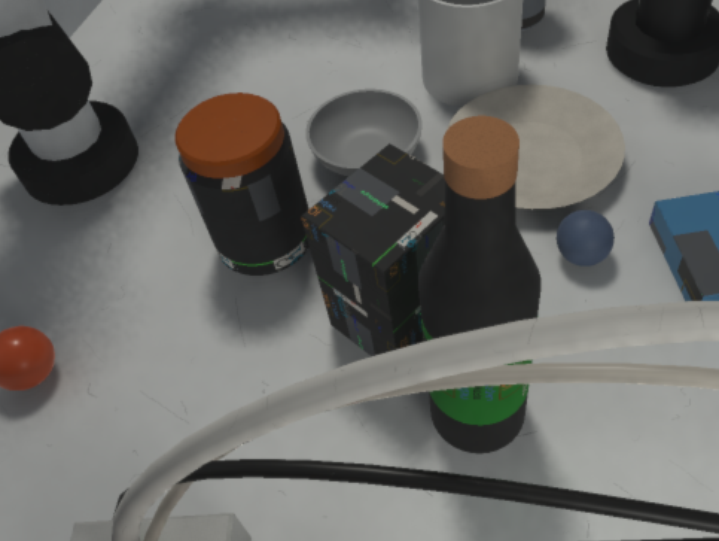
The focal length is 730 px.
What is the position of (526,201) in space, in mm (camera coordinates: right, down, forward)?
(125, -52, 544)

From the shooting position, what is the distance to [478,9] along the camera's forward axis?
558 mm

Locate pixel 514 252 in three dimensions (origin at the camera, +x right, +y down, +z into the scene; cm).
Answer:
(6.9, -0.8, 32.3)

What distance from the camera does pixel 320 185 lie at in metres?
0.601

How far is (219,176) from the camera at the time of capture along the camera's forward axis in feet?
1.529

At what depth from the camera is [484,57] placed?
59.4 cm

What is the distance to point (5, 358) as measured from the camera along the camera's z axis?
1.594 ft

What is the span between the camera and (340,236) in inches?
16.20

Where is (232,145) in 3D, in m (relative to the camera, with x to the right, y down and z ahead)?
(-0.080, -0.079, 0.465)

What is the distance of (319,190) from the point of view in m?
0.598

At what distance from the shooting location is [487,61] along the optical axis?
599 mm

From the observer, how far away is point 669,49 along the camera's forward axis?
600 mm
